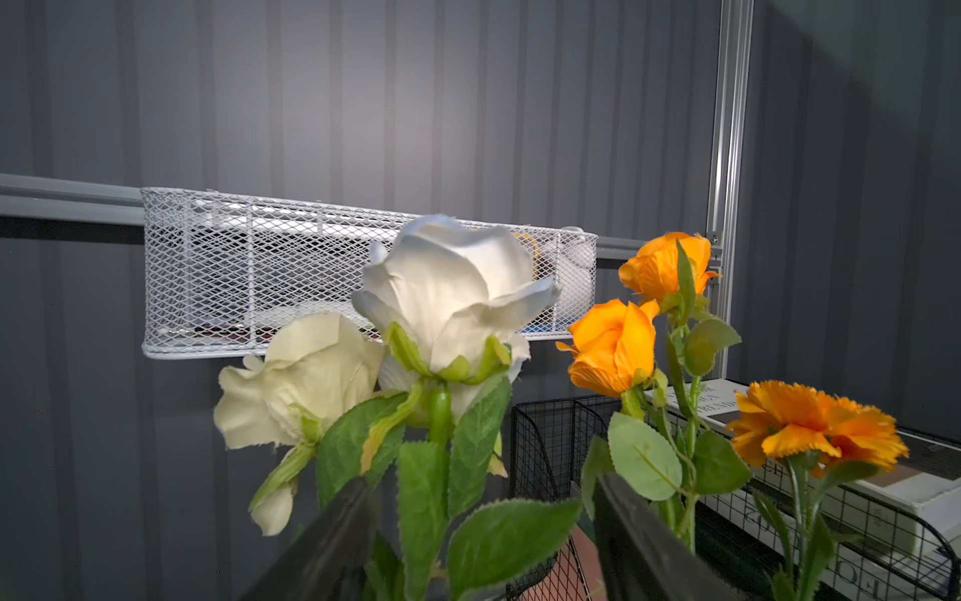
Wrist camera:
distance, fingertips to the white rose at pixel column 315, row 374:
9.5cm
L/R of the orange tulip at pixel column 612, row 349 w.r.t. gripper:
right
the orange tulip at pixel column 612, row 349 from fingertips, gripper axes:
right: 8.5cm, down: 3.6cm and forward: 11.7cm
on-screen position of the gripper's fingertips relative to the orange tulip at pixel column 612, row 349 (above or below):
below
